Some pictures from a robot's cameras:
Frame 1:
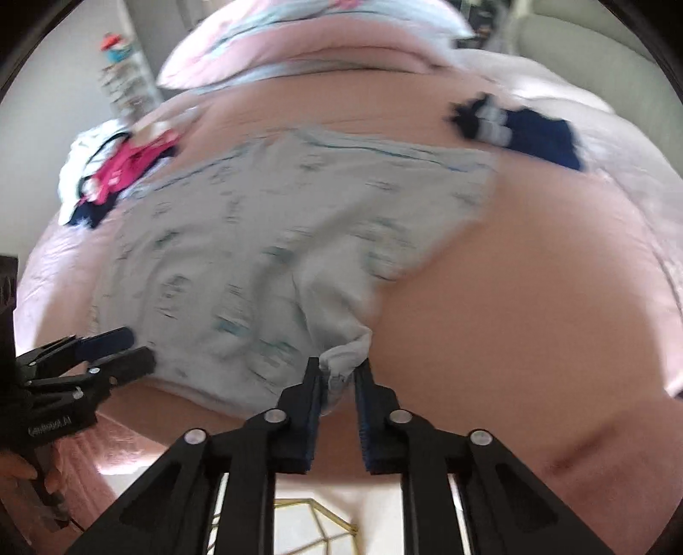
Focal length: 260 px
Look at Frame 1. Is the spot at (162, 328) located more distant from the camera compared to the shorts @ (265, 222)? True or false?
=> false
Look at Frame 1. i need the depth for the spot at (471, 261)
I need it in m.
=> 0.153 meters
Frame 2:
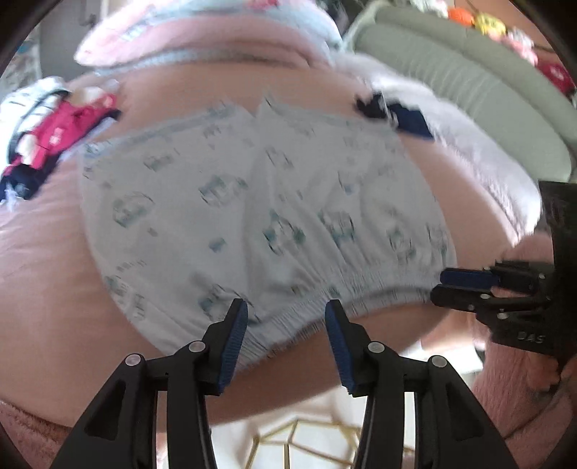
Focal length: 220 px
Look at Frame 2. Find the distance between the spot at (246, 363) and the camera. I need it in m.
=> 0.120 meters
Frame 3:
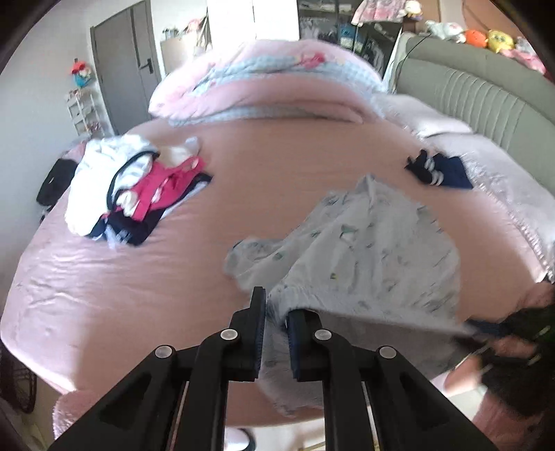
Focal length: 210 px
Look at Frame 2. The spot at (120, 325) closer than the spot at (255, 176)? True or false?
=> true
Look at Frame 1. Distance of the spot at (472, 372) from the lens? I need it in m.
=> 0.121 meters
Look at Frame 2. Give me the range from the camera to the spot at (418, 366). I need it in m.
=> 0.064 meters
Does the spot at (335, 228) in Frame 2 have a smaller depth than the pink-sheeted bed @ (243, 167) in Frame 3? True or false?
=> true
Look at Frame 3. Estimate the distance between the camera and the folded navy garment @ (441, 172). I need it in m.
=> 0.368 meters
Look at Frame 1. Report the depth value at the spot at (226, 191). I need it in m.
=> 0.227 meters
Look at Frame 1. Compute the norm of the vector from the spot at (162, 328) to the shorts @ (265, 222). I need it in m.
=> 0.109 meters
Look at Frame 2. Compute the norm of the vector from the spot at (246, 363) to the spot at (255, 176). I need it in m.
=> 0.160 meters
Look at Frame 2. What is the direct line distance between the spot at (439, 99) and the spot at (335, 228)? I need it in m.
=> 0.852 meters
